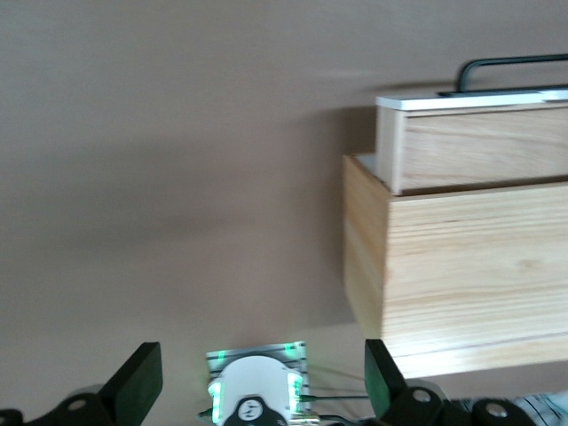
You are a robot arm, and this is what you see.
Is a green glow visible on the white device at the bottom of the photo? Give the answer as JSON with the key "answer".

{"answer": "yes"}

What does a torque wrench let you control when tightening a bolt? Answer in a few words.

How much twisting force is applied

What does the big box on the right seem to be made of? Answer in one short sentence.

It seems to be made of light-coloured wood.

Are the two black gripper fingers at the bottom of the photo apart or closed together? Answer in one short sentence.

The two gripper fingers are spread apart.

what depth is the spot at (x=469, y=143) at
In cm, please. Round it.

Its depth is about 38 centimetres.

